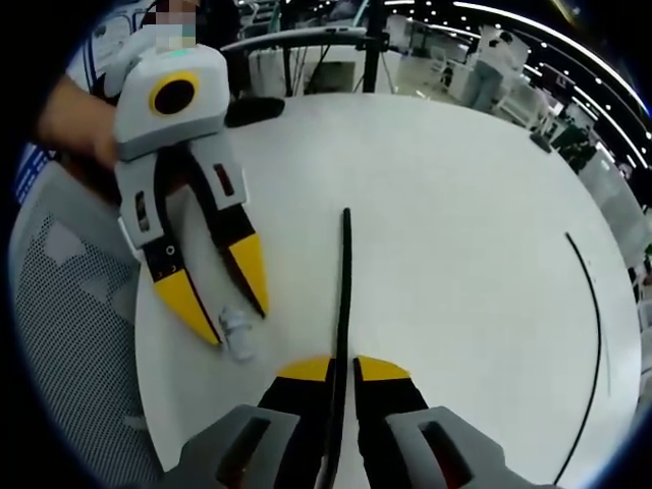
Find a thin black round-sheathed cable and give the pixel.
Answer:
[344, 275]

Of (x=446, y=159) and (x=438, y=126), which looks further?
(x=438, y=126)

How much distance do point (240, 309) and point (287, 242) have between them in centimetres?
6.1

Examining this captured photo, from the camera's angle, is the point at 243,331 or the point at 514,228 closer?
the point at 243,331

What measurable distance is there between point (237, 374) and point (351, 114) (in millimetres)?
353

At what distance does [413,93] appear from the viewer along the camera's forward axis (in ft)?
8.11

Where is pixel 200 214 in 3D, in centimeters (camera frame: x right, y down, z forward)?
(-12.8, -3.7, 17.5)

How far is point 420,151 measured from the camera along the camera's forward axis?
24.0cm

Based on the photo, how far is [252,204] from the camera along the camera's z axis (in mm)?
181

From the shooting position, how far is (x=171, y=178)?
11.1cm

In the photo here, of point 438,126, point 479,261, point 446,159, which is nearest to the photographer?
point 479,261

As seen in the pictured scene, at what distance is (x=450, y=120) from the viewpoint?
1.059ft

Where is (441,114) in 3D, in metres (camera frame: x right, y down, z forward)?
(0.217, -0.283, 0.332)

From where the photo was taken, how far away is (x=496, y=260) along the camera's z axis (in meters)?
0.16

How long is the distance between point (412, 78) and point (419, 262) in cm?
459.8

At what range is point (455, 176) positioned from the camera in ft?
0.72

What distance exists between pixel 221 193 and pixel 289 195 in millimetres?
79

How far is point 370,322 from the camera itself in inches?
5.26
